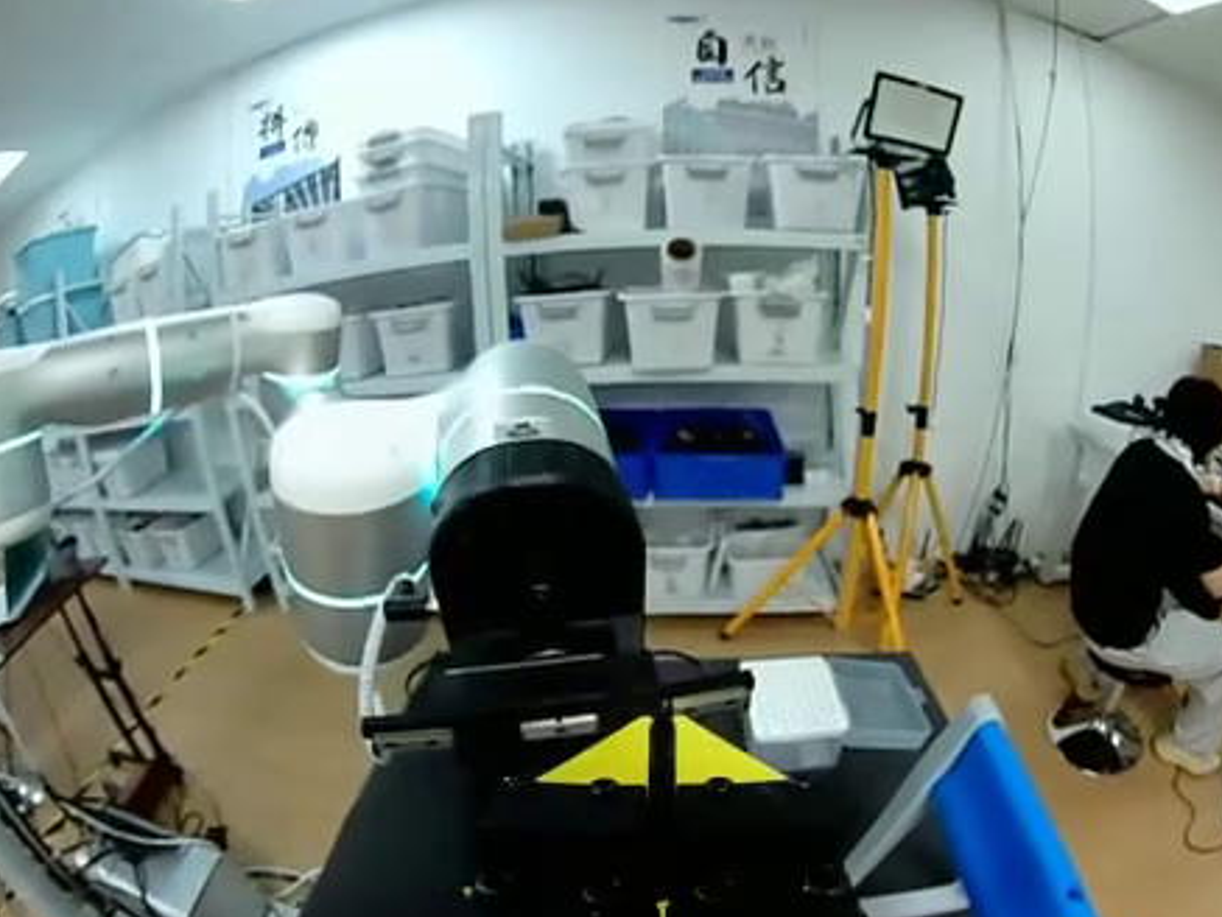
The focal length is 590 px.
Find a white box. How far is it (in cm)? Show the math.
Location: (669, 320)
Edge pixels: (630, 331), (714, 331)
Apparent size = 714 - 630 = 84 px
Physical size ≈ 24.2 cm
Depth = focal length · physical size / apparent size = 590 · 24.2 / 84 = 170.0 cm
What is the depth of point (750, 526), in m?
2.245
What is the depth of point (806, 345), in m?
1.722
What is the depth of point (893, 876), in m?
0.454
